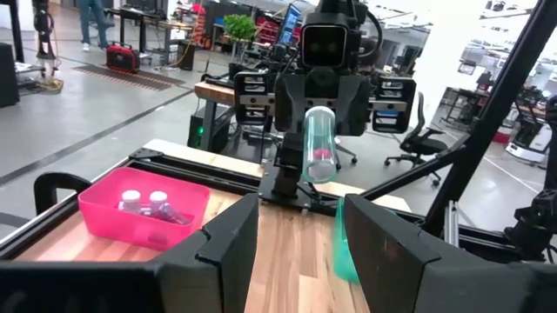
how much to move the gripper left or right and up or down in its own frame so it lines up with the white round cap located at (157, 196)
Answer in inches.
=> The sideways and vertical offset from the gripper's axis to the white round cap located at (157, 196) is 8.8in to the left and 6.9in down.
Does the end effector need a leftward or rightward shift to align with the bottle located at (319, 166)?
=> Looks like right.
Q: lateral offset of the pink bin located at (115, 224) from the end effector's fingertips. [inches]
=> 10.8in to the left to line up with the pink bin located at (115, 224).
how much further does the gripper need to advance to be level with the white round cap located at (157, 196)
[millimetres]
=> About 339mm.
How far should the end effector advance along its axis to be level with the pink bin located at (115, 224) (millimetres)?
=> The pink bin located at (115, 224): 285mm.
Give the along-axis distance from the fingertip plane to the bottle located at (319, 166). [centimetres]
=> About 7.6cm, forward only.
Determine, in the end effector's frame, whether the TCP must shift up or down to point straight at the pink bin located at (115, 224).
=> To aim directly at the pink bin located at (115, 224), the end effector must shift, in its own frame, down.
